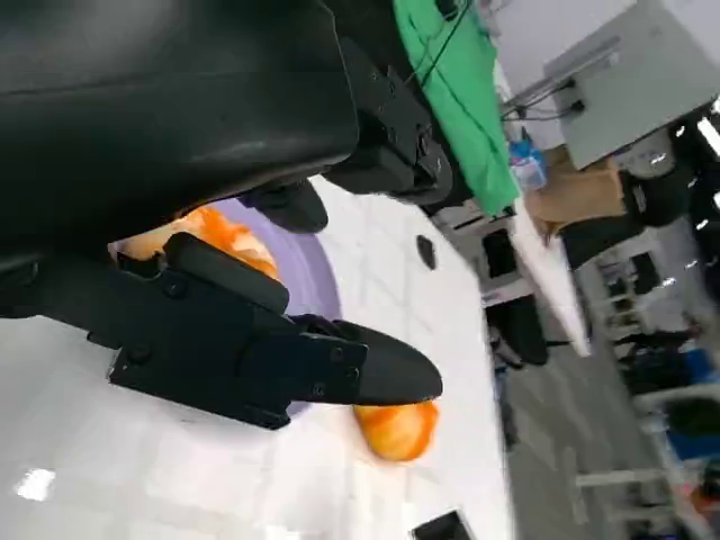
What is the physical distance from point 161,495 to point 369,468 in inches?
7.69

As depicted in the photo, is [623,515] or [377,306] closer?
[377,306]

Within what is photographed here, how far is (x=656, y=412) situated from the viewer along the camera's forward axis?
14.868 ft

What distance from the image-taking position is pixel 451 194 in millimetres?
888

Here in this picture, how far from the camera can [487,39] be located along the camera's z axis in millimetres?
1325

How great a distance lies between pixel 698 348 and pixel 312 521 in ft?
18.111

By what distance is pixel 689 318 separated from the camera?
471.4 cm

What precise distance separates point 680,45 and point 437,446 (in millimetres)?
1162

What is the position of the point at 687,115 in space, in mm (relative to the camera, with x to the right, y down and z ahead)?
(723, -353, 983)

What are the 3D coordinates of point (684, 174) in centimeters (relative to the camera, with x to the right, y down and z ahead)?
(116.0, -35.4, 159.4)

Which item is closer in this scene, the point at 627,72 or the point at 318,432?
the point at 318,432

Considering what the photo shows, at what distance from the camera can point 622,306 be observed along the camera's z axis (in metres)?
4.487

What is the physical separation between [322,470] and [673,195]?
1.737 m

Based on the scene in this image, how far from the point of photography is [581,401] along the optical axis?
3658 mm

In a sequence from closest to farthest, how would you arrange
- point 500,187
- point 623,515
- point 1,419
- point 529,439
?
point 1,419 < point 500,187 < point 529,439 < point 623,515

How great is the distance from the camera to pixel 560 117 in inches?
48.82

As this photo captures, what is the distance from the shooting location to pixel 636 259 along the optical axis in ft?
14.255

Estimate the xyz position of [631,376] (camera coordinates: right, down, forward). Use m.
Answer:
(2.875, 1.137, 4.750)

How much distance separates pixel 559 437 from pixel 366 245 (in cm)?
298.4

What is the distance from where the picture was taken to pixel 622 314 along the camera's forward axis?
4513mm

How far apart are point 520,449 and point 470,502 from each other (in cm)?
213.2

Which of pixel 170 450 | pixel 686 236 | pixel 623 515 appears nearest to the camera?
pixel 170 450

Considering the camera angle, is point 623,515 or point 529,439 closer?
point 529,439
